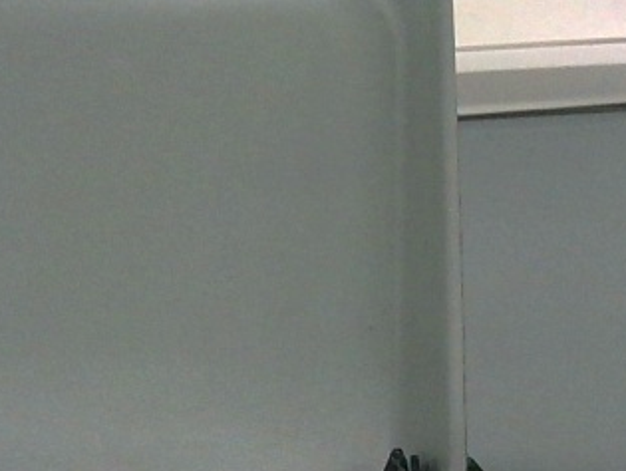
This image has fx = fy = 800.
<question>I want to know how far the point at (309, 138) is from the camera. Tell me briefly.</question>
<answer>The range from the camera to the point at (309, 138) is 134 mm.</answer>
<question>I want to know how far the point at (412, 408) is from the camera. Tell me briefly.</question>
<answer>The range from the camera to the point at (412, 408) is 107 mm.</answer>
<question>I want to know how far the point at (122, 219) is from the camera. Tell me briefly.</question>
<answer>The range from the camera to the point at (122, 219) is 130 mm.</answer>
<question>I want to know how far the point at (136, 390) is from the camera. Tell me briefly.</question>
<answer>The range from the camera to the point at (136, 390) is 113 mm.</answer>
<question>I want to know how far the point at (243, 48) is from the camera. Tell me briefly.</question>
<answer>The range from the camera to the point at (243, 48) is 147 mm.</answer>
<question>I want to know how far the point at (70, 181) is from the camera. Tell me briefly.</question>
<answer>The range from the camera to the point at (70, 181) is 135 mm.</answer>
